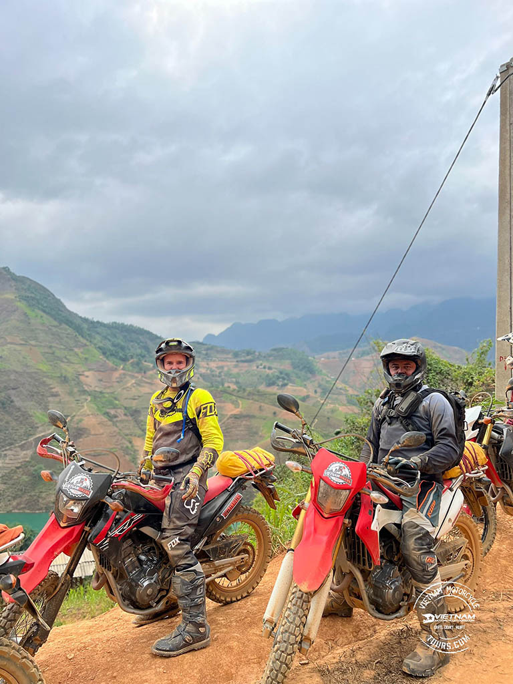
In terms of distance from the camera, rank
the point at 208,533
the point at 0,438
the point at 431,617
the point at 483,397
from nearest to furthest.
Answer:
the point at 431,617
the point at 208,533
the point at 483,397
the point at 0,438

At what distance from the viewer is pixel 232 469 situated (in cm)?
468

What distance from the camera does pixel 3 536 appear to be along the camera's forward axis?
117 inches

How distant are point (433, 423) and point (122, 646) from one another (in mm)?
3162

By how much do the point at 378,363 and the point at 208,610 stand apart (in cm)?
1224

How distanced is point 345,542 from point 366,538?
0.75 feet

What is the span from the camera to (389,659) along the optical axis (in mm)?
3482

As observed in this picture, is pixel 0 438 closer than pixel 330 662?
No

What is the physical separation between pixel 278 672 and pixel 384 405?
2068 millimetres

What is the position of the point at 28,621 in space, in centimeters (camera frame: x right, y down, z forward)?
(-151, 185, 333)

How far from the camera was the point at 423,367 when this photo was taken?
397 centimetres

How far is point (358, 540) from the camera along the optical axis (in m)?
3.46

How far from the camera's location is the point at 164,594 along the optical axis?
3.99m

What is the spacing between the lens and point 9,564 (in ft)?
9.83

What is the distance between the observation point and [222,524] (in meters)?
4.52

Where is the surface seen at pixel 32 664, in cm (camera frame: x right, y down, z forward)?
(-126, 182, 283)

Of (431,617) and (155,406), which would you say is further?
(155,406)

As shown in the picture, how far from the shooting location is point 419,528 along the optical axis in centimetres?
342

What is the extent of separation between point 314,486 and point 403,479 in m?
0.80

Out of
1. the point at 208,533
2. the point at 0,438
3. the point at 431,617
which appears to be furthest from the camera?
the point at 0,438

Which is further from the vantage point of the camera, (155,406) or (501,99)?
(501,99)

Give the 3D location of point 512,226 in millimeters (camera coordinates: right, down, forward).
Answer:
(5130, -2307, 10086)

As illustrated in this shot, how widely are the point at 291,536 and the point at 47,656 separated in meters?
3.23
